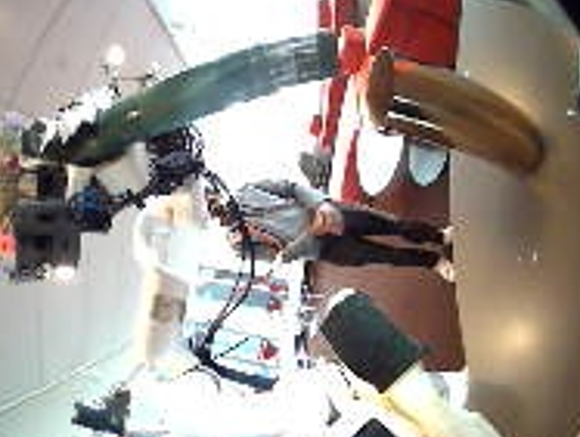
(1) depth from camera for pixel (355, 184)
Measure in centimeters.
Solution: Somewhere near 275.6 cm.
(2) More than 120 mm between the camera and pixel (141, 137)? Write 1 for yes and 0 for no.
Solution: 1
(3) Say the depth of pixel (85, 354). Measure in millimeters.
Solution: Around 1481 mm.
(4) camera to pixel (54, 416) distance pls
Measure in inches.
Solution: Depth: 35.0 in.
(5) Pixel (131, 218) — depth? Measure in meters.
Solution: Roughly 2.358 m.
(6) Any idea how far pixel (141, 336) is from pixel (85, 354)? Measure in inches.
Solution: roughly 94.9 in
